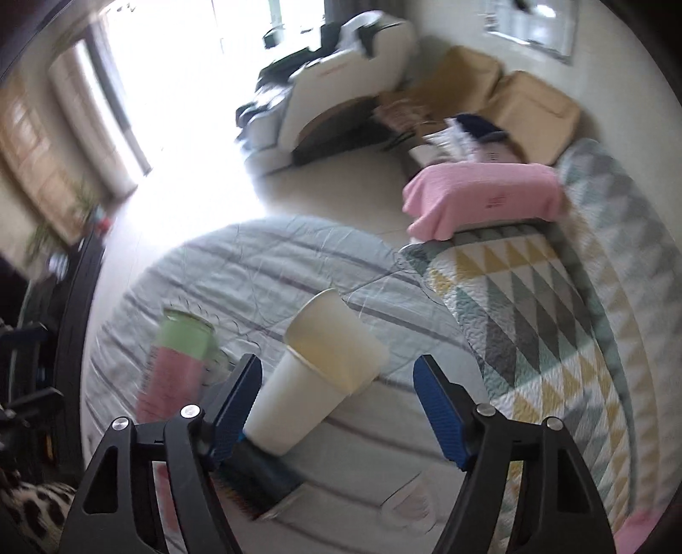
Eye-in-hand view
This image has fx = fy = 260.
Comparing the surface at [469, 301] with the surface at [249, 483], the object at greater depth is the surface at [469, 301].
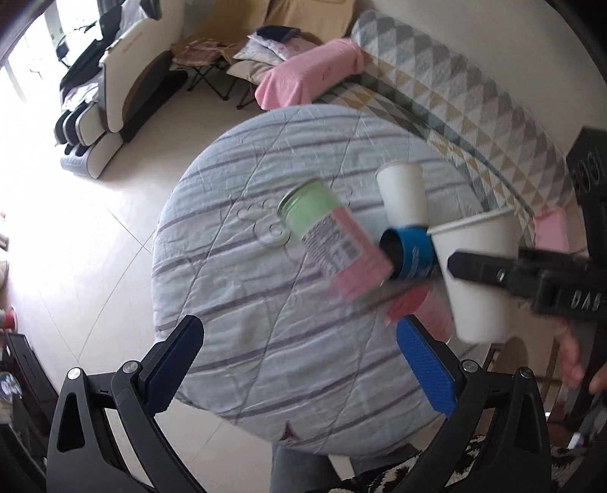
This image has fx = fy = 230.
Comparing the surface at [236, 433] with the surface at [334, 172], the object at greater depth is the surface at [236, 433].
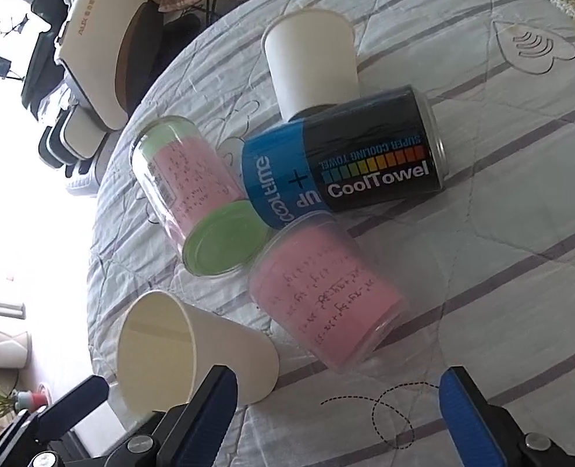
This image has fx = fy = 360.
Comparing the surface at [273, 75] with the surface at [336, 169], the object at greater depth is the surface at [273, 75].
